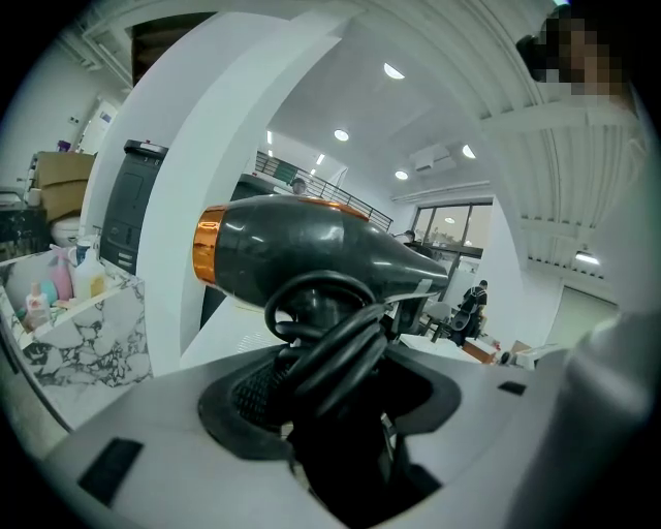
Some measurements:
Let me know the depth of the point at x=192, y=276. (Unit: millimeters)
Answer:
476 mm.
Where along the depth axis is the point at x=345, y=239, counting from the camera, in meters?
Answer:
0.095 m.
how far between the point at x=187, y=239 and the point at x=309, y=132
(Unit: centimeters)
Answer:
622.8 cm.
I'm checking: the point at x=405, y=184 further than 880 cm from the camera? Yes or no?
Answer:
No.
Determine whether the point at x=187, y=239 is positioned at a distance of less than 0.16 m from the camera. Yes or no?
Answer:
No.
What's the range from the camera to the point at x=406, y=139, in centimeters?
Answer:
416.8 cm.
